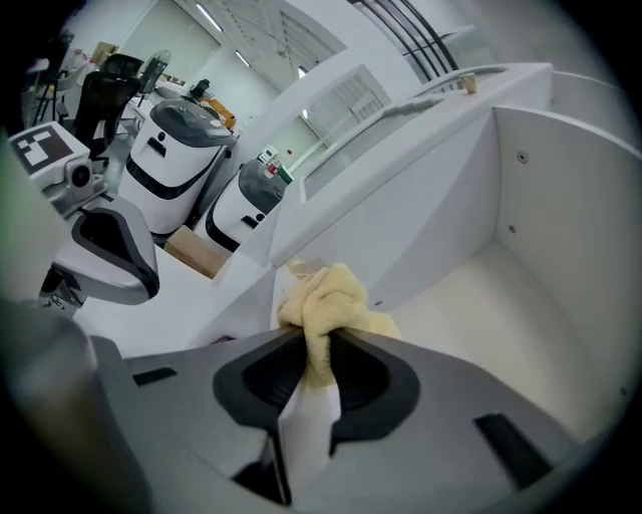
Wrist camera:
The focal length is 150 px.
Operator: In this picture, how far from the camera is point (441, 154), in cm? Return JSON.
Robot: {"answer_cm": 10.4}
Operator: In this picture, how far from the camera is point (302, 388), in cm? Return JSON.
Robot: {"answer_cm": 10.0}
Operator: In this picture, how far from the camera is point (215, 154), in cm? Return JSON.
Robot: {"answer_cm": 79.7}
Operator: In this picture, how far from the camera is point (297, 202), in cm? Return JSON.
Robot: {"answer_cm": 20.8}
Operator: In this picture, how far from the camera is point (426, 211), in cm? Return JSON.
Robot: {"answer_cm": 14.4}
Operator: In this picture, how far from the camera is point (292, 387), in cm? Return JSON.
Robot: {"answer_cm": 8.4}
